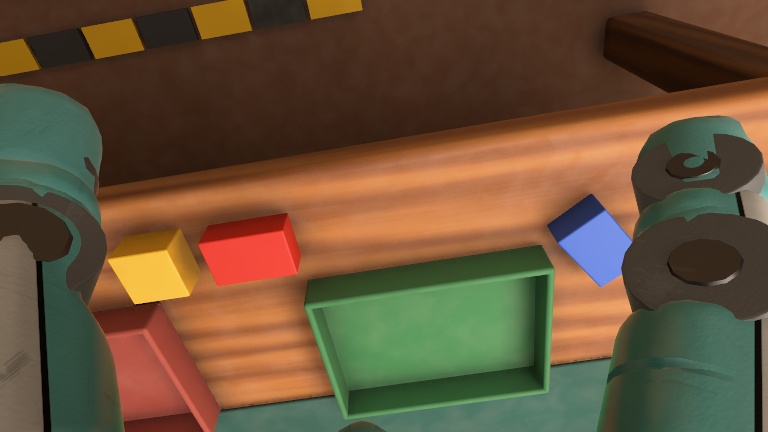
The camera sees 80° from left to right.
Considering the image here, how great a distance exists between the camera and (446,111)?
1192mm

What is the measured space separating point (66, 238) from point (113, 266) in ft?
1.420

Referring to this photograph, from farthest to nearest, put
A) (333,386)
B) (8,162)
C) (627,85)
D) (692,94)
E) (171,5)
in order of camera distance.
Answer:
(627,85) > (171,5) > (333,386) > (692,94) > (8,162)

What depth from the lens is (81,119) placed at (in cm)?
9.3

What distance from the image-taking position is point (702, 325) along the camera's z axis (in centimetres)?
6.2

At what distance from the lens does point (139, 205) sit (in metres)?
0.455

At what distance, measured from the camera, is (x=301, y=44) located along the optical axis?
1.091 m

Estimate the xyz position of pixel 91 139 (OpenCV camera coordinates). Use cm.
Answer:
(-6.0, -1.6, 9.4)

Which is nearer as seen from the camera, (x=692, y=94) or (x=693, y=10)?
(x=692, y=94)

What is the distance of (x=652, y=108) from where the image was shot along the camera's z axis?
1.412 feet

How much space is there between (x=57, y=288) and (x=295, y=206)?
1.311 feet

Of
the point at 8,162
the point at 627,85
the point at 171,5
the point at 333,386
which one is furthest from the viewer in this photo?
the point at 627,85

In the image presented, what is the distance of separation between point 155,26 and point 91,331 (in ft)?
3.882

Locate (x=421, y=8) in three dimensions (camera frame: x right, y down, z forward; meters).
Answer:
(0.087, -0.480, 1.059)

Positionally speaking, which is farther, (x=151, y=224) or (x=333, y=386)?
(x=333, y=386)

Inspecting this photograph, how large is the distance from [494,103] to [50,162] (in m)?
1.191

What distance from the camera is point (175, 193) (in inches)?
17.80

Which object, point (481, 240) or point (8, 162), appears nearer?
point (8, 162)

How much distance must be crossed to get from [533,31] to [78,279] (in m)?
1.192

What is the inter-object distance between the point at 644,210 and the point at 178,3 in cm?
118.0

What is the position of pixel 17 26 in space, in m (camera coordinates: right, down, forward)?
(-0.840, -0.434, 1.049)

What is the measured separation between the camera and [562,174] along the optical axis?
452 millimetres

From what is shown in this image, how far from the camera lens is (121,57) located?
1093 millimetres
